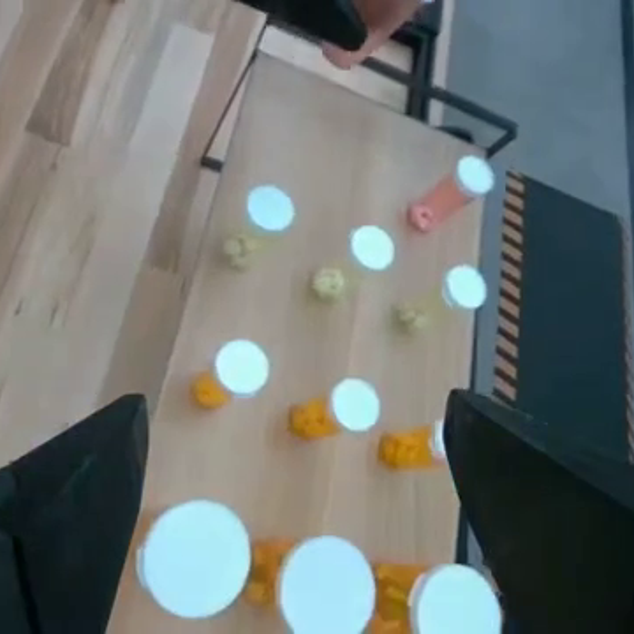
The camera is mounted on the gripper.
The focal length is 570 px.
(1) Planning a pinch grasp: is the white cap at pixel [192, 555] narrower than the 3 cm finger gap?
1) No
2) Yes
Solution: 1)
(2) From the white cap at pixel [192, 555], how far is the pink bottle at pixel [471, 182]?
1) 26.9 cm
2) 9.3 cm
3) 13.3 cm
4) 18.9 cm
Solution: 1)
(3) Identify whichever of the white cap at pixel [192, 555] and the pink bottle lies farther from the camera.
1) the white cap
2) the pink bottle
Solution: 2)
